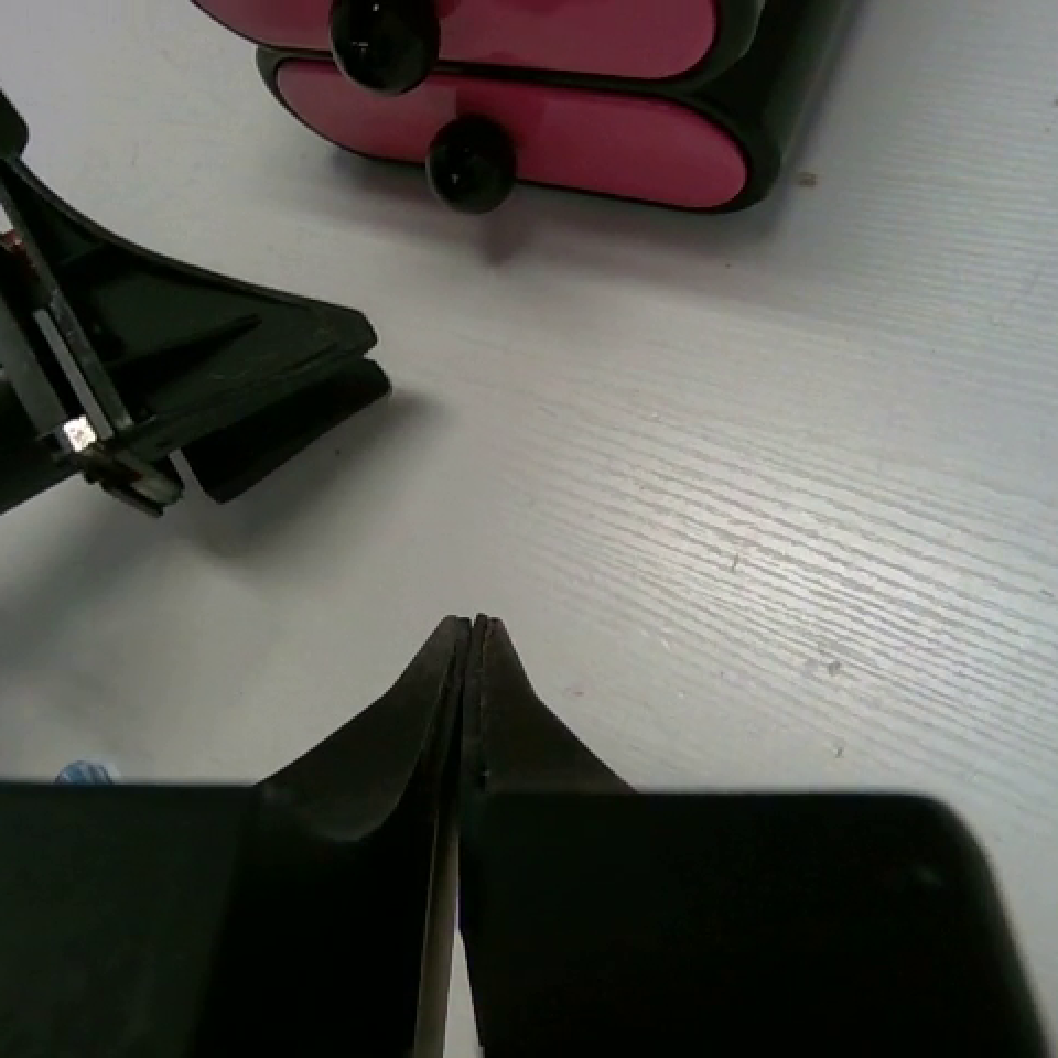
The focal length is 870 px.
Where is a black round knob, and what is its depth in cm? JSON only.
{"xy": [472, 164], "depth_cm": 27.7}
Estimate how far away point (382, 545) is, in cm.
30.5
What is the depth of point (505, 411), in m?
0.30
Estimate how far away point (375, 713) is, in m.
0.10
